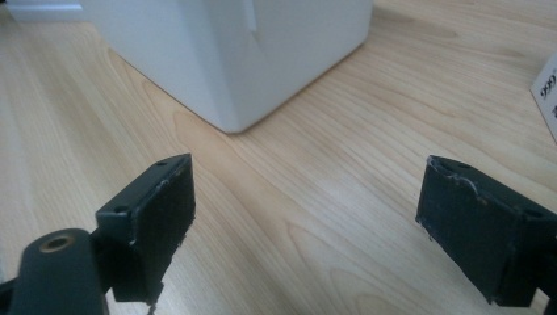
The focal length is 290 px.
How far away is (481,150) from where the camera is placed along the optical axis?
16.6cm

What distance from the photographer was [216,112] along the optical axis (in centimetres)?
17.2

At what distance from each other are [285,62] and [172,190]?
12.3 centimetres

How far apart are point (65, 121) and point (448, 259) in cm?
27.4

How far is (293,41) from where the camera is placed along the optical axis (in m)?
0.173

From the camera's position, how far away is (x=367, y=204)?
151 millimetres

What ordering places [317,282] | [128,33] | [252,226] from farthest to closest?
[128,33] → [252,226] → [317,282]

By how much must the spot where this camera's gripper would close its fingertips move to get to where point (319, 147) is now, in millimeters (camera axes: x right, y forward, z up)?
(17, 67, 13)

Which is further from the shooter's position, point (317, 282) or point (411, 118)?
point (411, 118)

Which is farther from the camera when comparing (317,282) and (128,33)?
(128,33)

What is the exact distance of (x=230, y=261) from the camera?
139 mm

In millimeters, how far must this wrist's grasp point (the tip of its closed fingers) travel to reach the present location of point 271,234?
48

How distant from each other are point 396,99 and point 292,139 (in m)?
0.081

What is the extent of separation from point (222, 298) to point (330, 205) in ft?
0.229

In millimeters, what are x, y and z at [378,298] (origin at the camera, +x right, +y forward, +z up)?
(43, 122, -61)

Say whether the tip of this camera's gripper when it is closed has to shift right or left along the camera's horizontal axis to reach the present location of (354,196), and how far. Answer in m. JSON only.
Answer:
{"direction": "right", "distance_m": 0.032}

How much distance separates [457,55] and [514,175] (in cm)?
11.7

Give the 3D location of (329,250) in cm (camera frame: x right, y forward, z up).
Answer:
(2.5, 13.8, -4.5)

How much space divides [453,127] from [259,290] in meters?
0.151

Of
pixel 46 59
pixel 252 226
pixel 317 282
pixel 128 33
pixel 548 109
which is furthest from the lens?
pixel 46 59

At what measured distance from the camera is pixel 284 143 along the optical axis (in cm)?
18.5

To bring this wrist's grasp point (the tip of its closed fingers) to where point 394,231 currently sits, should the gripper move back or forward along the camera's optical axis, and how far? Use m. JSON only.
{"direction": "forward", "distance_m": 0.028}

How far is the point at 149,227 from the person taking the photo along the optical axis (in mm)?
70

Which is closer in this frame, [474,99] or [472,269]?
[472,269]

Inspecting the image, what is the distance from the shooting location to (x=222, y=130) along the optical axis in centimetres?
18.8

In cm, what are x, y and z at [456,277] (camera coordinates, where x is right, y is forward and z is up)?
(7.8, 12.4, -5.3)

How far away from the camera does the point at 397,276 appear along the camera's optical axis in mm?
127
